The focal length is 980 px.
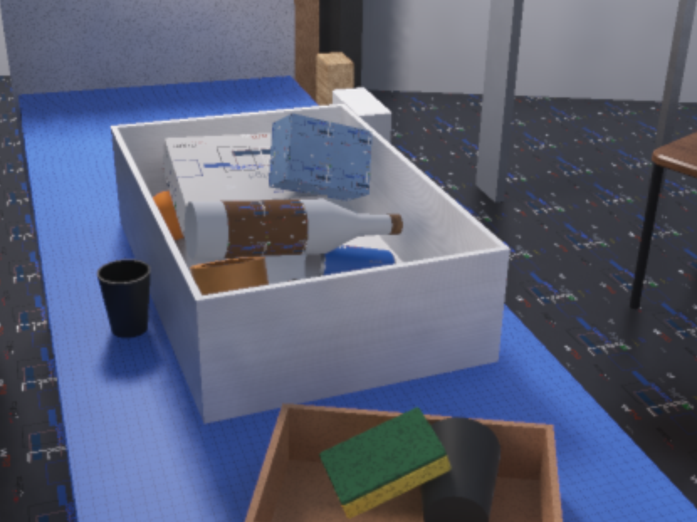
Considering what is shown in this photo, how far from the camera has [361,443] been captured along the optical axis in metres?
1.008

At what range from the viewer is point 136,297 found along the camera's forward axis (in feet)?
4.358

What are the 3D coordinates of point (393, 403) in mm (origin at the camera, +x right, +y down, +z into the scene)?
(57, 179, 1229)

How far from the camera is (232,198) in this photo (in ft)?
4.950

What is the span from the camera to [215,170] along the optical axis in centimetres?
154.9

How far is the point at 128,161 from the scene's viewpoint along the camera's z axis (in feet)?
4.832

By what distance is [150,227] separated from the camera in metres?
1.360

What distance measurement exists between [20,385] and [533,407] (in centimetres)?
150.7

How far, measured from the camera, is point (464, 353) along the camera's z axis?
1.289 meters

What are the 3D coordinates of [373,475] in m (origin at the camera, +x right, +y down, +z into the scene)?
(0.025, 0.212, 0.971)

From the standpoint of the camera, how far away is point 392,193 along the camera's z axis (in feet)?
5.132

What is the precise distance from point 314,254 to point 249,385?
284 mm

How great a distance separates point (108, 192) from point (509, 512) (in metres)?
1.039

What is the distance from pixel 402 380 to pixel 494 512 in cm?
26.6

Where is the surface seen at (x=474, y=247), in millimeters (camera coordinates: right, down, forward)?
(169, -18, 1315)

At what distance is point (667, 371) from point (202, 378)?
1604 mm

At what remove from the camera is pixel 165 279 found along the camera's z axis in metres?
1.303
